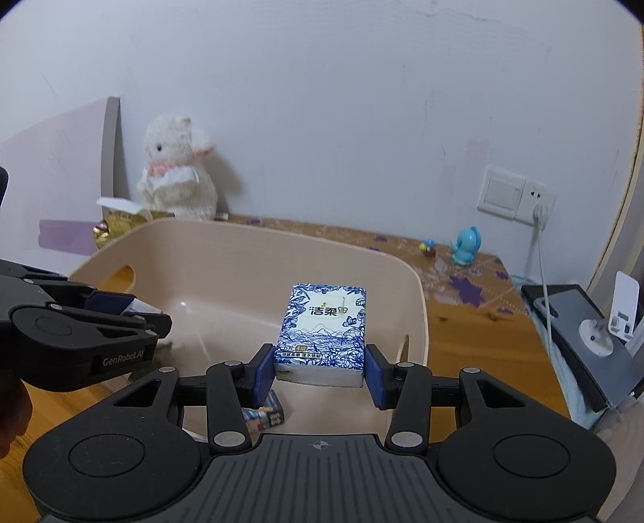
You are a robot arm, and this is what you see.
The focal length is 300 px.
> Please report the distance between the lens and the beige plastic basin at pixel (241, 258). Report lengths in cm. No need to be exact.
30 cm
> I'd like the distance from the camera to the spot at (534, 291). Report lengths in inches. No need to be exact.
20 in
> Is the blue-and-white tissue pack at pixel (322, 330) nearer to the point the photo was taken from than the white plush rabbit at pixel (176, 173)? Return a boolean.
true
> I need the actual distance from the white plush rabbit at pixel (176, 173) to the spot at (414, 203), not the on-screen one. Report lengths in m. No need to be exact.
0.42 m
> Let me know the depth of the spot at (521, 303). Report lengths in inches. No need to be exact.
16 in
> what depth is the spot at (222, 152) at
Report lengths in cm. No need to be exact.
51 cm
